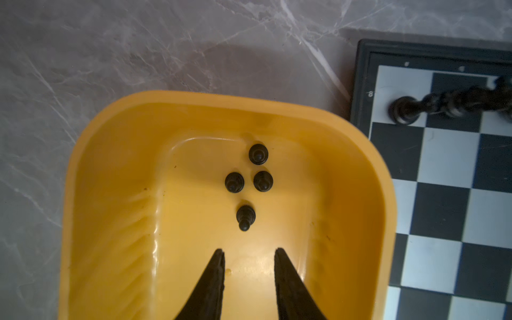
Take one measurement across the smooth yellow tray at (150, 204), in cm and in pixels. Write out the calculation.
Actual size ≈ 16.4 cm
Edges: (64, 205), (395, 205)
Size in pixels = 395 - 64 = 331 px
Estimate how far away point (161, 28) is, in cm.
15.2
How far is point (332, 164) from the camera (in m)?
0.122
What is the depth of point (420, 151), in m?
0.124
